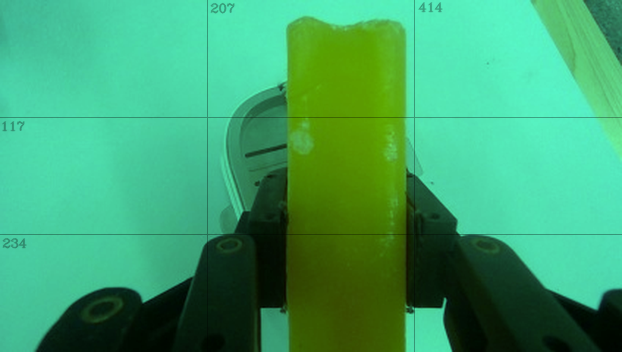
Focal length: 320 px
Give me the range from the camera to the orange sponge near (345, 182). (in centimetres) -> 7.7 cm.
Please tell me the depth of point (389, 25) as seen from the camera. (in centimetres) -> 7.6 cm.
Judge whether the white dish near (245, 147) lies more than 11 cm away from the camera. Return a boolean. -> True
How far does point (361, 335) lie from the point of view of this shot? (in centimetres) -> 7.8 cm.
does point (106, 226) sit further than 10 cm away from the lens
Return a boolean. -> True
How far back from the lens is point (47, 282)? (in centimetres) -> 19.8 cm.
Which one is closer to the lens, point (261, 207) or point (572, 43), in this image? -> Point (261, 207).
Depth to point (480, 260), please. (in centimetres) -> 6.6 cm.
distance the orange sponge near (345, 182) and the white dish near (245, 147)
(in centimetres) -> 9.9 cm.
